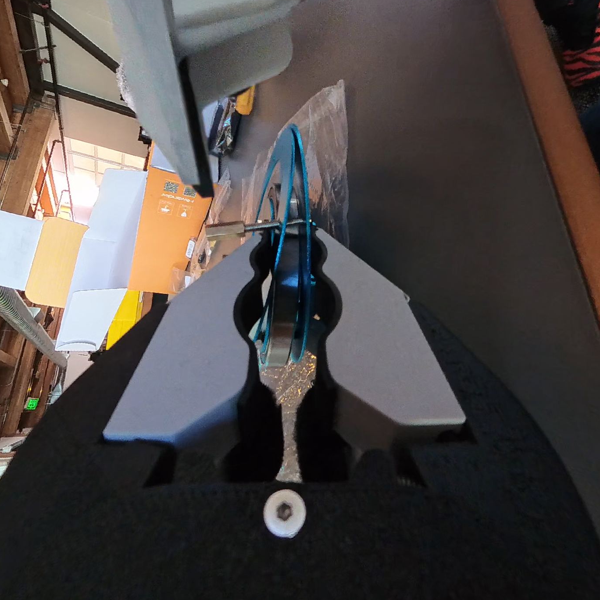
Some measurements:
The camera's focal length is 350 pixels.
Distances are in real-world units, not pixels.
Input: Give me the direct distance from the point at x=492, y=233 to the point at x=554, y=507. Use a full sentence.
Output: Taking depth into account, the point at x=492, y=233 and the point at x=554, y=507 are 76mm apart.
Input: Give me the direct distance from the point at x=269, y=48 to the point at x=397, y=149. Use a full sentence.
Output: Taking depth into account, the point at x=269, y=48 and the point at x=397, y=149 are 69mm apart.
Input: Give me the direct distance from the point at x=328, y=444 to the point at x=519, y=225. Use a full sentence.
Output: Taking depth into account, the point at x=328, y=444 and the point at x=519, y=225 are 122mm apart.
